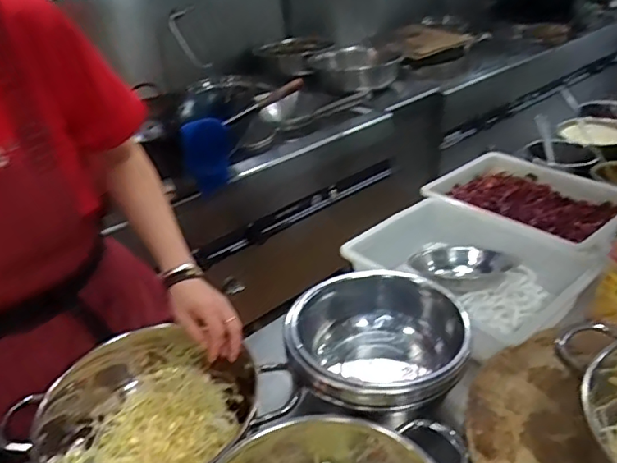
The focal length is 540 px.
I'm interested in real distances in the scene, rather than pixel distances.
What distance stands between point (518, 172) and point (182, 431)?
1016 millimetres

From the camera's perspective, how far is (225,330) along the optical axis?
0.77 m

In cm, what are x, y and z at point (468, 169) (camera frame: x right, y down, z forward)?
(39.6, -15.4, 133.2)

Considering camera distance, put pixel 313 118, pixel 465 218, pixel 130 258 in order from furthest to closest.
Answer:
1. pixel 313 118
2. pixel 465 218
3. pixel 130 258

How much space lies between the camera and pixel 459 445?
640 millimetres

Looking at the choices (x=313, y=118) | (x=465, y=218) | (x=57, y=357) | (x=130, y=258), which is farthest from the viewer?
(x=313, y=118)

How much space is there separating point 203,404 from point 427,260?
505 mm

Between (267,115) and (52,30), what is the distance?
1.62 metres

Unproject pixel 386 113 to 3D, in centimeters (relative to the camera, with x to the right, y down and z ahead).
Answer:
(31.3, -47.0, 214.6)

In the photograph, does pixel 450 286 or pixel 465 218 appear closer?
pixel 450 286

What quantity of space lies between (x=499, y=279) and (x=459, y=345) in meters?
0.28

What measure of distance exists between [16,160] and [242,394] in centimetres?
46.6

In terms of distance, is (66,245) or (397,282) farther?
(397,282)

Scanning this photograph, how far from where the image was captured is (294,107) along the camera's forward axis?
224.7 cm

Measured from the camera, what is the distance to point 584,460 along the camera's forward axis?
23.93 inches

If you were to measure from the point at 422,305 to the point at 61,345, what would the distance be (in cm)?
54.8

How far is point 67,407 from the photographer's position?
85.0 centimetres

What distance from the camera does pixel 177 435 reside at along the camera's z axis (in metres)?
0.74

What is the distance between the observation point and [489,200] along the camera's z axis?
127.4cm

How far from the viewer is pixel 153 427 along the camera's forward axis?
0.76 metres

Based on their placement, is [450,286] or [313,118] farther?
[313,118]

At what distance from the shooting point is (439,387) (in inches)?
27.53

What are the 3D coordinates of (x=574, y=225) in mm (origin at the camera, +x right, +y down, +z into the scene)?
(601, -14, 1212)
